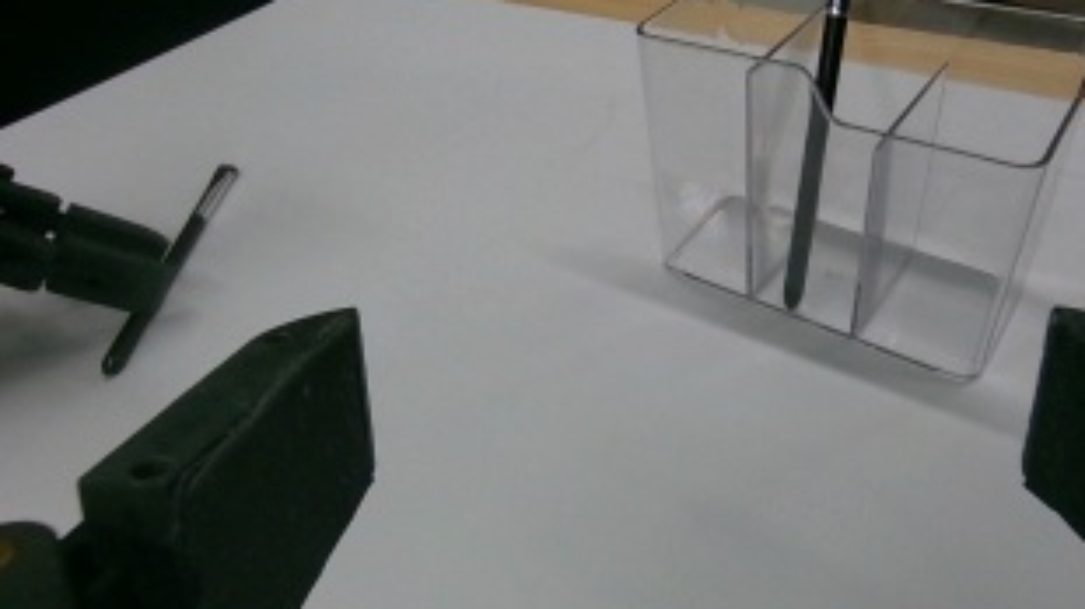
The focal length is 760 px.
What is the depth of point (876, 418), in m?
0.245
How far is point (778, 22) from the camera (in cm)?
27.3
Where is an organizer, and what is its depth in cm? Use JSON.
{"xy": [967, 75], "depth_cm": 24.7}
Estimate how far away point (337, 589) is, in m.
0.221
